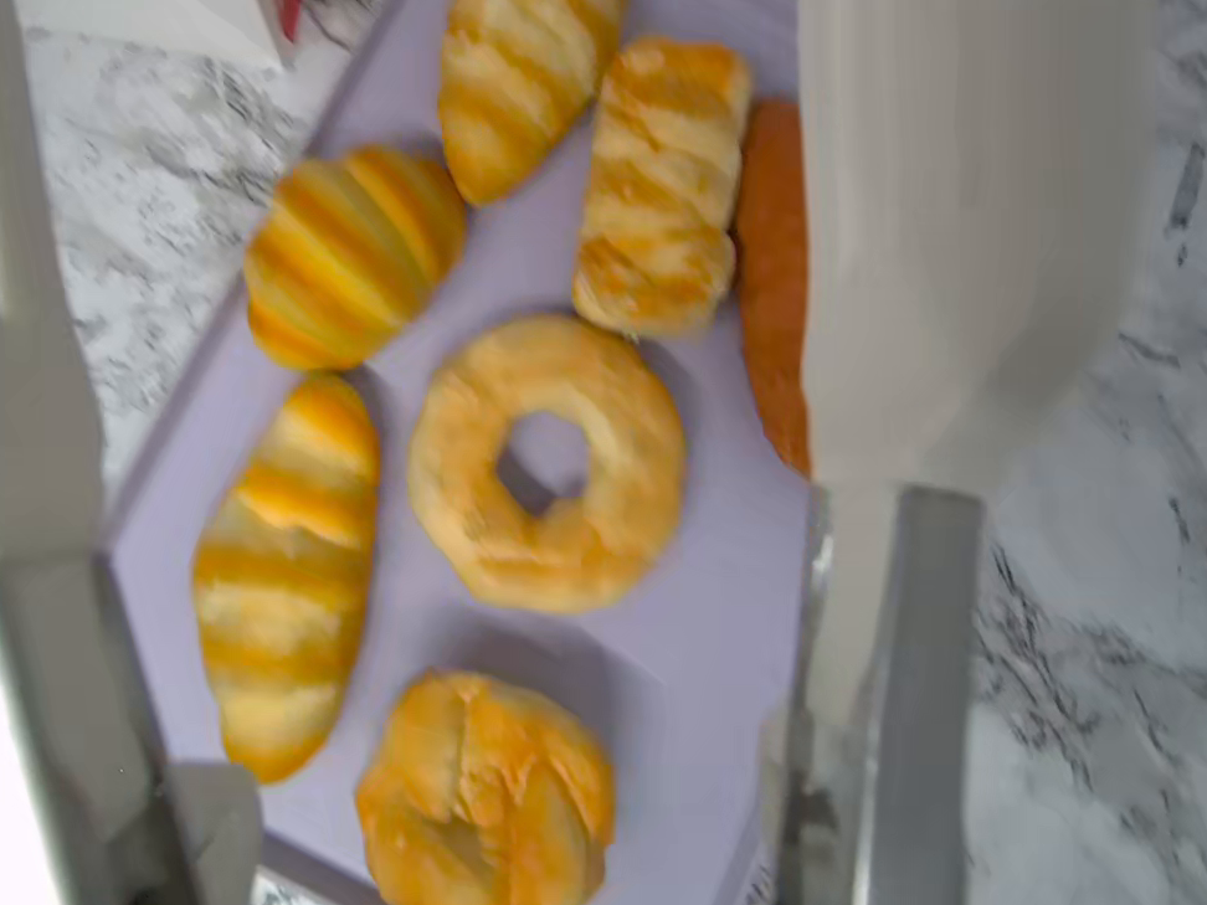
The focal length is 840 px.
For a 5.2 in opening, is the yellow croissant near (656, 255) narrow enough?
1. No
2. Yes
2.

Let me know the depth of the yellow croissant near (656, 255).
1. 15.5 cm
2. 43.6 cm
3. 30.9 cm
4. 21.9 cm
3.

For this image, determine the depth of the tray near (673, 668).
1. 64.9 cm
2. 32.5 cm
2.

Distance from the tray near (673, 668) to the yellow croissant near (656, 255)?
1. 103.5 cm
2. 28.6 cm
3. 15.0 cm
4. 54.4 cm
3.

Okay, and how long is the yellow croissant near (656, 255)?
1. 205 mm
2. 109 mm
2.

